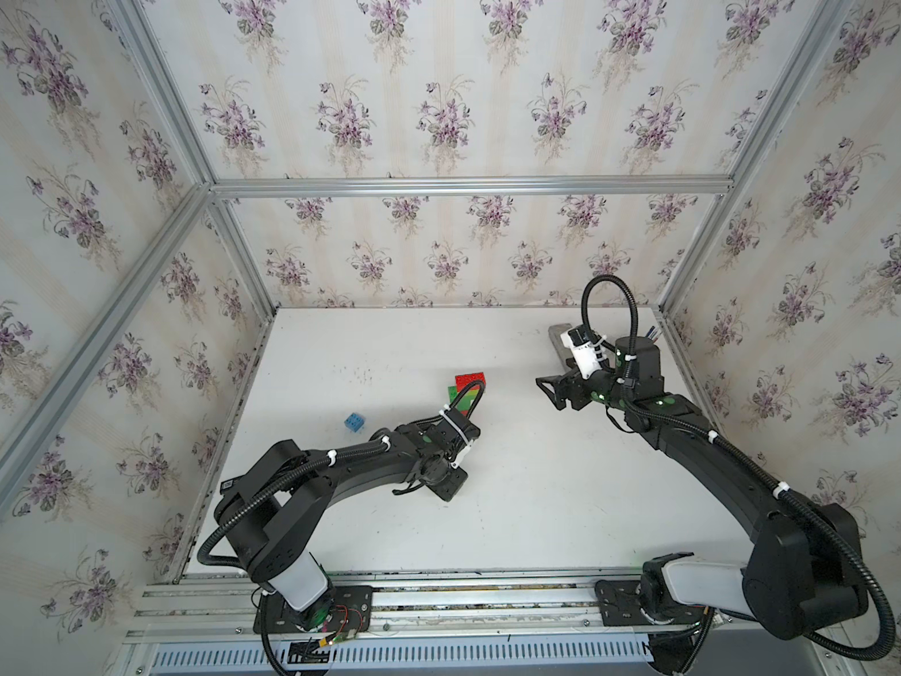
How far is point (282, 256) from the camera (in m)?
1.123
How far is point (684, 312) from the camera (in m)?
1.206
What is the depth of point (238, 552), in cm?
43.9
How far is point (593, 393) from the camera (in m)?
0.731
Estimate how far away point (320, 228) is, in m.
1.067
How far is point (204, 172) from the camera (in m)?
0.903
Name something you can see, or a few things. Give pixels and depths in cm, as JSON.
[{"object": "small blue lego brick", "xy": [354, 421], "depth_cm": 97.0}]
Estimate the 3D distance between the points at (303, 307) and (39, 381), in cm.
69.0
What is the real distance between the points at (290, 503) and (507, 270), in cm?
88.2
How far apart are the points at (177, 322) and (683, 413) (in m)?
0.956
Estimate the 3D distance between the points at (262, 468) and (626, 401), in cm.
50.2
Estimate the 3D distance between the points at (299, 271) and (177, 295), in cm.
33.8
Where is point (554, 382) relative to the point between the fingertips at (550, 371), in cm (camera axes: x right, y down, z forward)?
-1.5, 1.4, -10.1
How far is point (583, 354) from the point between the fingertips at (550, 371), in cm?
11.3
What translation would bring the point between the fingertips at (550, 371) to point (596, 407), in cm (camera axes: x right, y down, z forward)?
6.3, 6.0, -8.7
